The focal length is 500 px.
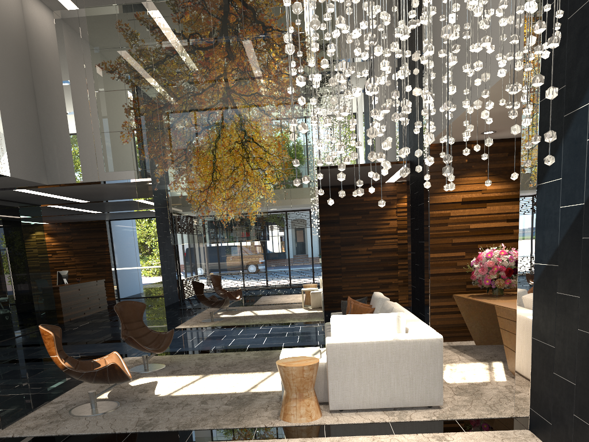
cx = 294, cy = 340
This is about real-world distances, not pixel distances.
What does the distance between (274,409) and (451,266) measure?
382cm

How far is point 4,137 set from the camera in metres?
7.36

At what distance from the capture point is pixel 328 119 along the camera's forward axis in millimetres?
2683

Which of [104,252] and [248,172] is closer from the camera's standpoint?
[248,172]

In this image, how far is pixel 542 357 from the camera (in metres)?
3.62

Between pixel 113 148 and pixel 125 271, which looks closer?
pixel 113 148

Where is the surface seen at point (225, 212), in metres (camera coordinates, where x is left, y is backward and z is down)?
(1.06, -7.55, -1.94)

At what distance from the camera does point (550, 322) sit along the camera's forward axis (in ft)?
11.4

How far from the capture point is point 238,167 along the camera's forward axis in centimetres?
742

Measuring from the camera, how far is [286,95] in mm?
7201

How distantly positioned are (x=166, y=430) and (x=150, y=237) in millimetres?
14566

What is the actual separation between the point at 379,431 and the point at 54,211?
12309 millimetres

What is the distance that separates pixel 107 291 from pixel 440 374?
51.4 ft

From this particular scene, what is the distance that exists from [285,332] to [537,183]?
567 centimetres

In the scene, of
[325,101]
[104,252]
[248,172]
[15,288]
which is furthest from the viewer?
[104,252]

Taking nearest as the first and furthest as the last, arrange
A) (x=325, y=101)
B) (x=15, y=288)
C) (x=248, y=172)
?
(x=248, y=172)
(x=325, y=101)
(x=15, y=288)

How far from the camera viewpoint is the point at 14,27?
775 cm

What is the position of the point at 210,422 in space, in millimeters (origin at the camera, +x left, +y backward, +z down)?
(762, -4484, 745)

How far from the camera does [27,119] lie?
26.1 ft

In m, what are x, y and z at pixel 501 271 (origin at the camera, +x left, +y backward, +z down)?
(-2.55, -6.09, -0.85)

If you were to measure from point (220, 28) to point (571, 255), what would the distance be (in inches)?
245

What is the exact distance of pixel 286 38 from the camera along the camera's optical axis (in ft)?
7.78

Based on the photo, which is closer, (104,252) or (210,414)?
(210,414)
